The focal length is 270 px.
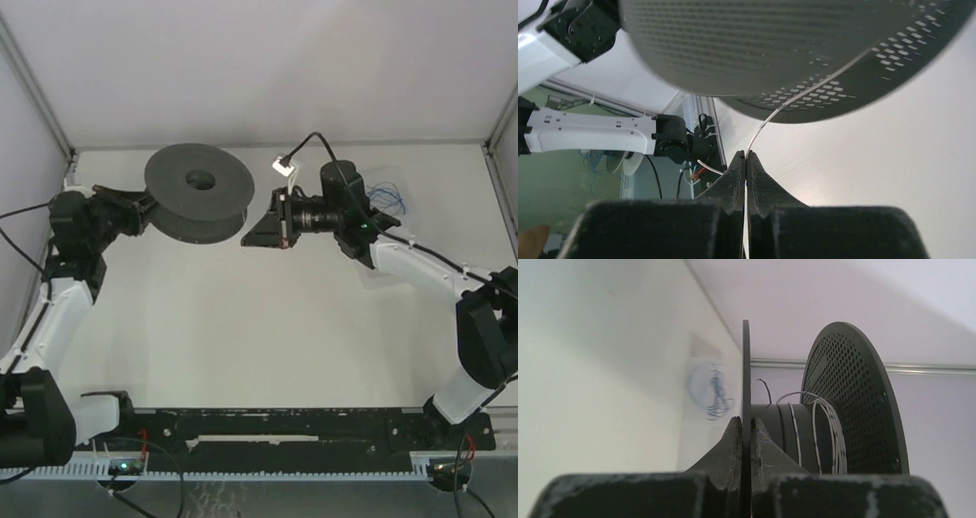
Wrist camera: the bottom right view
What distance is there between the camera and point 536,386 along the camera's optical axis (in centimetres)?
28.8

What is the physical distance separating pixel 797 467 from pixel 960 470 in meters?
1.004

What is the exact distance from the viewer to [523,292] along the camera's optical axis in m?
0.271

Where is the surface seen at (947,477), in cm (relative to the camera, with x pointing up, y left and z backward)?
(-27.4, -61.7, -82.2)

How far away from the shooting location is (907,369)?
3.046ft

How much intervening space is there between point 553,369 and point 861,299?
60.9cm

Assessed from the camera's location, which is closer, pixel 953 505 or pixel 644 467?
pixel 644 467

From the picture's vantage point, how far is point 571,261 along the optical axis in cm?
31.8

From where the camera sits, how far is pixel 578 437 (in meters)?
0.341

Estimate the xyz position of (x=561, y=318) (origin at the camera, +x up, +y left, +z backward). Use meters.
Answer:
(0.080, 0.210, -0.311)

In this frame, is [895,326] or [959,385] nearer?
[895,326]

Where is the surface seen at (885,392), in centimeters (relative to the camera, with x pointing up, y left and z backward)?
(-0.2, -7.0, -13.5)

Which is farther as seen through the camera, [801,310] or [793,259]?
[801,310]

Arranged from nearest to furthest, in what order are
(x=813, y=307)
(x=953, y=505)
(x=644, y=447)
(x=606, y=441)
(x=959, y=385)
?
(x=606, y=441), (x=644, y=447), (x=813, y=307), (x=953, y=505), (x=959, y=385)

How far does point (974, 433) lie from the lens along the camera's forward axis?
2.756 feet

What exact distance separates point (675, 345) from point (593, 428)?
0.237 metres

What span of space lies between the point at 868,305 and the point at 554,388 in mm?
642

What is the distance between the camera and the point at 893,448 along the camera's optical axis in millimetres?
126

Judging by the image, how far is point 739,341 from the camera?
906 mm

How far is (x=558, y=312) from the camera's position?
0.307 meters

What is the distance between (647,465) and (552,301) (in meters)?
0.293

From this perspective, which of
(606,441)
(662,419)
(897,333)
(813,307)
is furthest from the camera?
(897,333)

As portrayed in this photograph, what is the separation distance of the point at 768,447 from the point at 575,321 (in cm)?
32.8
